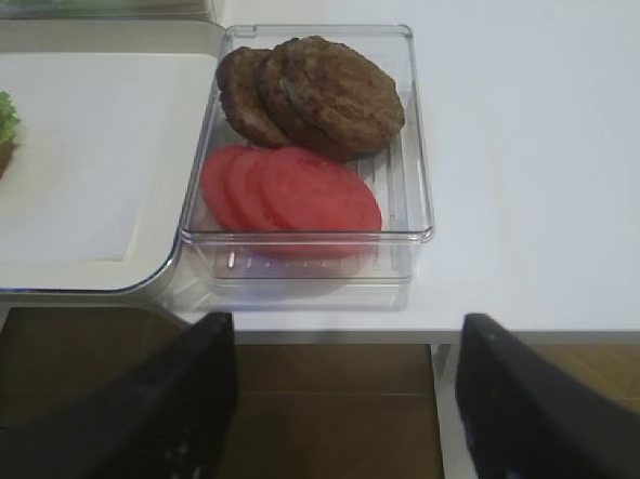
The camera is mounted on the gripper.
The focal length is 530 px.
[request] What translation, sideways and vertical only, points the jaws at the brown patty at (242, 105)? Reply in plain English.
[reply] For the TCP to aim directly at the brown patty at (242, 105), the required in-plane correction is 2.6 inches left and 1.1 inches up.
[request] Please tell me the depth of the brown patty at (242, 105) as seen from the camera. Reply in plain English.
[reply] The depth of the brown patty at (242, 105) is 12.9 inches.
